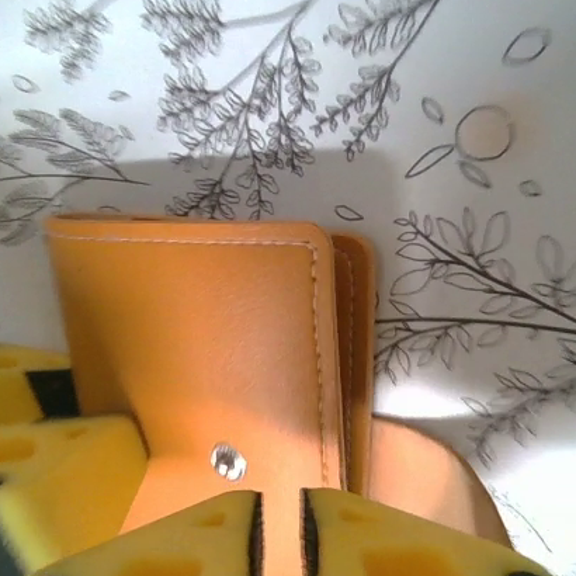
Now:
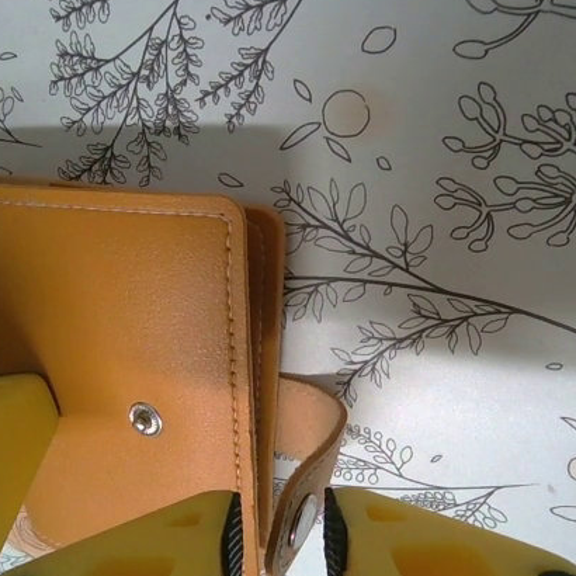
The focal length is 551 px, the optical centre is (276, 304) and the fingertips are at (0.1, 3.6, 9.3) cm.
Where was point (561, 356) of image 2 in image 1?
out of view
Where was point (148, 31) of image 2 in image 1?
[259, 58]
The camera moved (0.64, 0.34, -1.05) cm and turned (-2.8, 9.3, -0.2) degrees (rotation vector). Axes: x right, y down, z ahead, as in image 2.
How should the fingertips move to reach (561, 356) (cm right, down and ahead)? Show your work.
Same point in image 1: out of view, so can't triangulate
Estimated depth ≈ 10.9 cm
Right of the camera = (x − centre x) × depth ÷ focal length = (561 − 276) × 10.9 ÷ 551 = 5.6 cm
Down from the camera = (y − centre y) × depth ÷ focal length = (356 − 304) × 10.9 ÷ 551 = 1.0 cm
Offset = (right, down, depth) − fingertips = (5.6, 1.0, 10.9) − (0.1, 3.6, 9.3) = (5.5, -2.6, 1.6) cm
Would closing now pinch that exact spot? no
